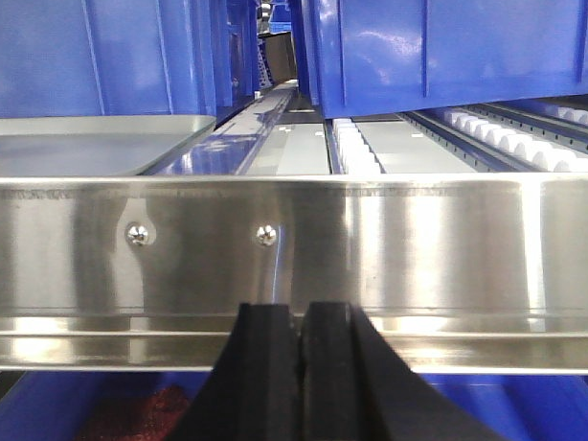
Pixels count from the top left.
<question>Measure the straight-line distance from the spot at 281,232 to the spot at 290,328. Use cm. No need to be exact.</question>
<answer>About 10 centimeters</answer>
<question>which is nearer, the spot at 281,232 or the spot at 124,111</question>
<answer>The spot at 281,232</answer>
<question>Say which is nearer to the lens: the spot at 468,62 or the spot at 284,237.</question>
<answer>The spot at 284,237</answer>
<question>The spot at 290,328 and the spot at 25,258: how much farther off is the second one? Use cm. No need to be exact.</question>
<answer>About 11 centimeters</answer>
